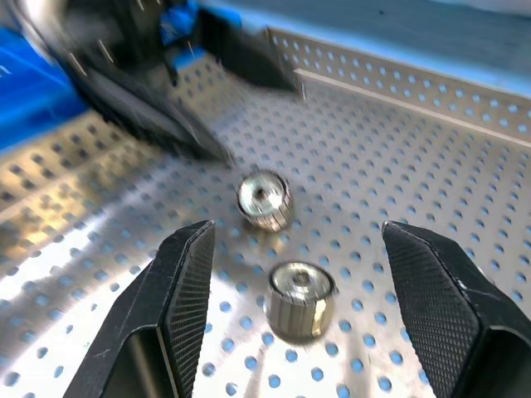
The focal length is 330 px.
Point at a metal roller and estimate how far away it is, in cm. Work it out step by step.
Position in the image: (299, 308)
Edges: (296, 337), (305, 262)
Size in pixels = sqrt((305 - 296)^2 + (337 - 262)^2) = 76 px
True size ≈ 4.0 cm
Distance = focal length * true size / size in pixels = 330 * 4.0 / 76 = 17.4 cm
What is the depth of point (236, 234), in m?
0.23
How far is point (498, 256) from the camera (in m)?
0.21
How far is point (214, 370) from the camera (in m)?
0.17
